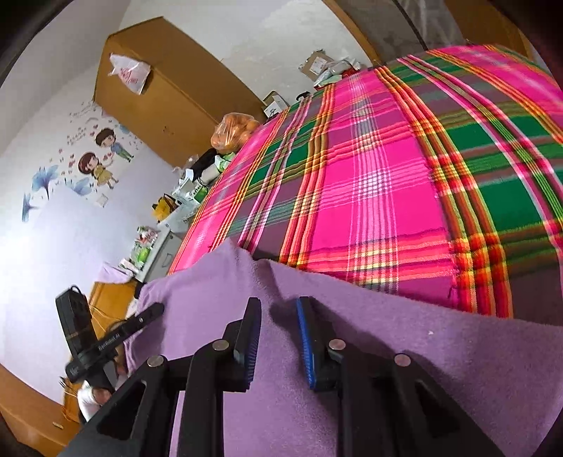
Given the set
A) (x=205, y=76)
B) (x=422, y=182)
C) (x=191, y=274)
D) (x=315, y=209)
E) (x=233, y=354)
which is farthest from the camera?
(x=205, y=76)

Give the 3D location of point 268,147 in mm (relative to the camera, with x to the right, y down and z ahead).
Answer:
(-22, -190, 380)

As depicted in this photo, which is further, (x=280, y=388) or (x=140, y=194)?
(x=140, y=194)

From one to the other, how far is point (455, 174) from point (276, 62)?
1674mm

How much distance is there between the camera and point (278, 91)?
1.386 metres

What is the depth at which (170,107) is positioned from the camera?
112.3cm

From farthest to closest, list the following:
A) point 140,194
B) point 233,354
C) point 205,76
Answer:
point 140,194, point 205,76, point 233,354

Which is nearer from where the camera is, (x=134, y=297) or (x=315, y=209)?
(x=315, y=209)

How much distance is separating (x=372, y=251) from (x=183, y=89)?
1497 mm

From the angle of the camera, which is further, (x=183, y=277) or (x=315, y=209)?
(x=183, y=277)

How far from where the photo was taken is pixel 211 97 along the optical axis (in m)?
1.163

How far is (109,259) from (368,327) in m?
1.827

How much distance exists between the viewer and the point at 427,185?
0.381ft

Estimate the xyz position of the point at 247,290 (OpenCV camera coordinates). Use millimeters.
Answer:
(-24, 33, 159)

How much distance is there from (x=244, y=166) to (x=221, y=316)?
12.37 inches

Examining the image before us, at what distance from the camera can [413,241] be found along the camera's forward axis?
0.106 metres

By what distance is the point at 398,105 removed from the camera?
0.184 meters

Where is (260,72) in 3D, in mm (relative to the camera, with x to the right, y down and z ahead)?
(-144, -1346, 1255)

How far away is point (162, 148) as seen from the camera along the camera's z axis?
5.060 ft

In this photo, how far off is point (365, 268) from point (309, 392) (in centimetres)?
7.7

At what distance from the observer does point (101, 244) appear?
1258 mm

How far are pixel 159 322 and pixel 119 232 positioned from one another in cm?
161.4

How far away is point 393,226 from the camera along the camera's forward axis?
0.396 ft
